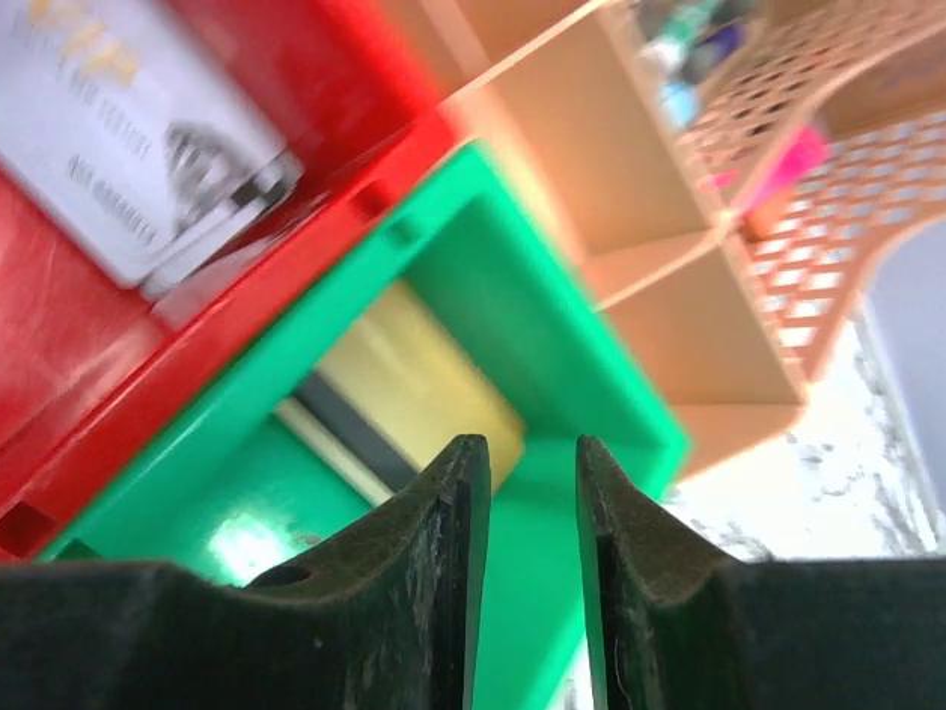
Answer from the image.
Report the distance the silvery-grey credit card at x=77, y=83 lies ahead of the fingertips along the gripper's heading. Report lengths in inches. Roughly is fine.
Approx. 3 in

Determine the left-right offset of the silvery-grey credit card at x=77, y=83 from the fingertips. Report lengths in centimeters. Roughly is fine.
Left by 12 cm

